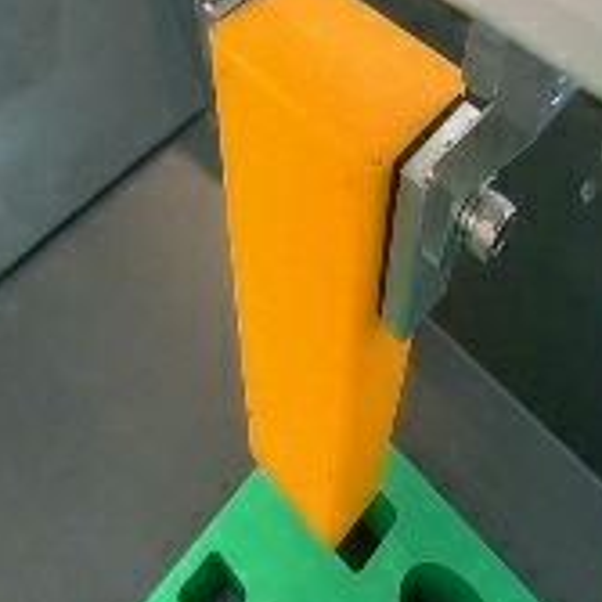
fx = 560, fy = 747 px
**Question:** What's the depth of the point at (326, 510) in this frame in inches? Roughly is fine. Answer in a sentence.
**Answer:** From where the picture was taken, the point at (326, 510) is about 8 inches away.

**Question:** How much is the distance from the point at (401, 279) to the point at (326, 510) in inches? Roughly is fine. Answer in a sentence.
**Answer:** The 3D distance between the point at (401, 279) and the point at (326, 510) comes to 4 inches.

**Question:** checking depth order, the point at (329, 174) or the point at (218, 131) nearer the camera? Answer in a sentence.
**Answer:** In the comparison between the point at (329, 174) and the point at (218, 131), the closer to the camera is the point at (329, 174).

